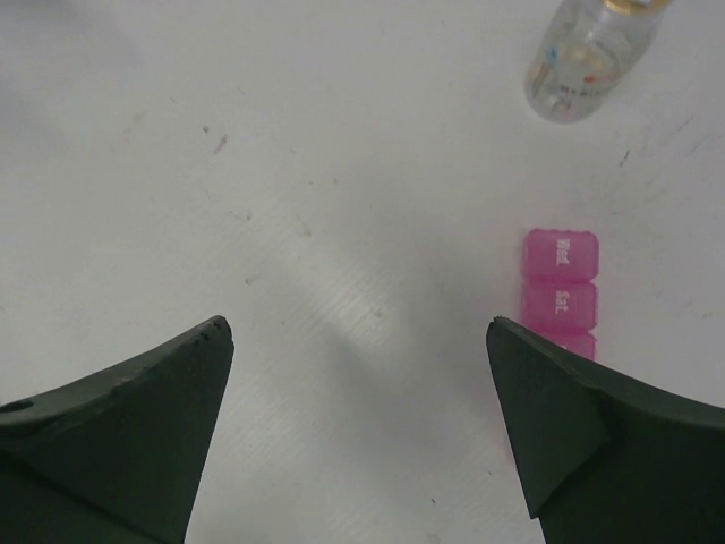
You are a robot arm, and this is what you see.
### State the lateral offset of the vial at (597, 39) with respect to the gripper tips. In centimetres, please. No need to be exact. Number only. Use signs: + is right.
+11

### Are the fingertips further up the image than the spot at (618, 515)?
yes

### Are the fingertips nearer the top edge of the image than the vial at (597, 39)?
no

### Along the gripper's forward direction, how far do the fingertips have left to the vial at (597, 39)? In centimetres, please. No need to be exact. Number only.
14

